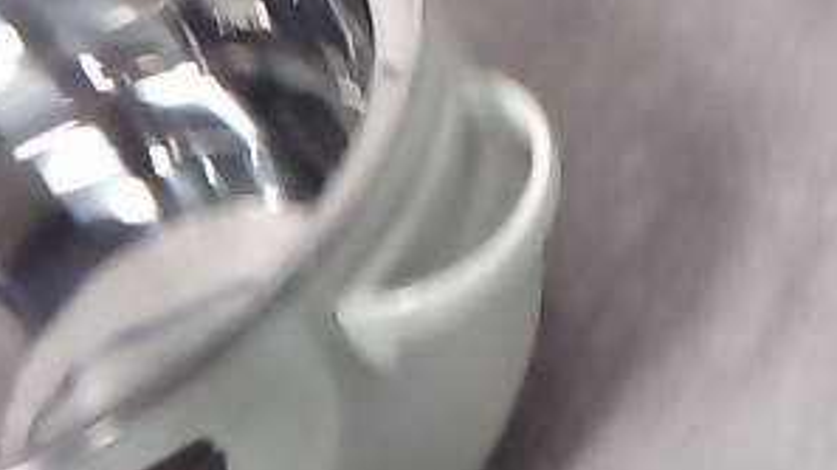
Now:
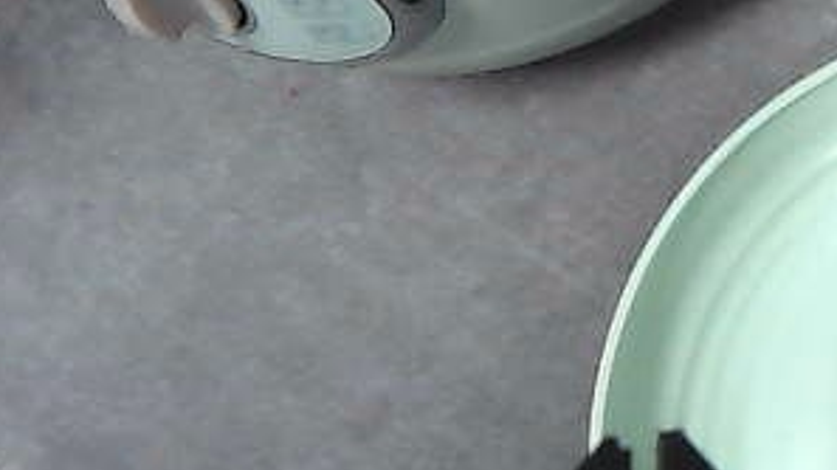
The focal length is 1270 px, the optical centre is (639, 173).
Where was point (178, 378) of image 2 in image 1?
out of view
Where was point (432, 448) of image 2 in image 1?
out of view
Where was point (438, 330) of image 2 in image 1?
out of view
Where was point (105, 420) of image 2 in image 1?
out of view
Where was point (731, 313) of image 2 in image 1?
out of view
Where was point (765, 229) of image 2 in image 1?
out of view
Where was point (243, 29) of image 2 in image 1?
out of view
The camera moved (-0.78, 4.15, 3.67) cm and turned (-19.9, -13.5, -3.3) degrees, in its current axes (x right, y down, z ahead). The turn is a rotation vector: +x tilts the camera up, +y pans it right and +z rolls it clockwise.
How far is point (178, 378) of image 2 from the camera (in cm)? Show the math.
Match in image 1: out of view, so can't triangulate
Depth: about 37.1 cm
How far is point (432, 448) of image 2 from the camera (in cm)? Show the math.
Match in image 1: out of view, so can't triangulate
Depth: about 33.6 cm
